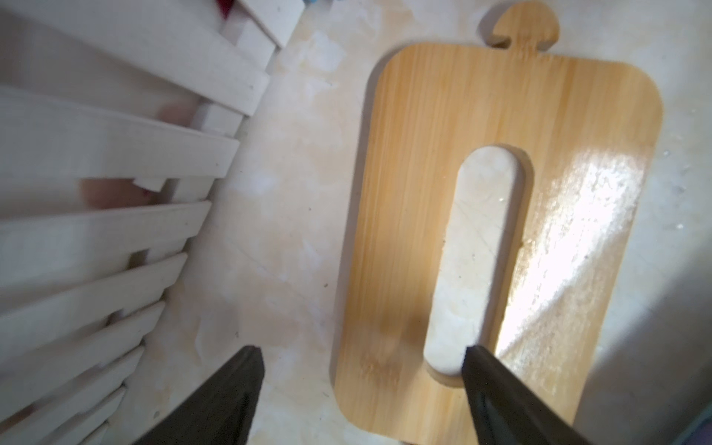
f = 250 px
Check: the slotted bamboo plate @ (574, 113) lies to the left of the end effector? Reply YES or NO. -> NO
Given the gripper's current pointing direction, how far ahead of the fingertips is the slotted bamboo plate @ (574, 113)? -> About 4.5 centimetres
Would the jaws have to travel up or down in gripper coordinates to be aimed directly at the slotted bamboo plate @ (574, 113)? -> Up
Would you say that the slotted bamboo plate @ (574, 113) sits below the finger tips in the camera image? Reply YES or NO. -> NO
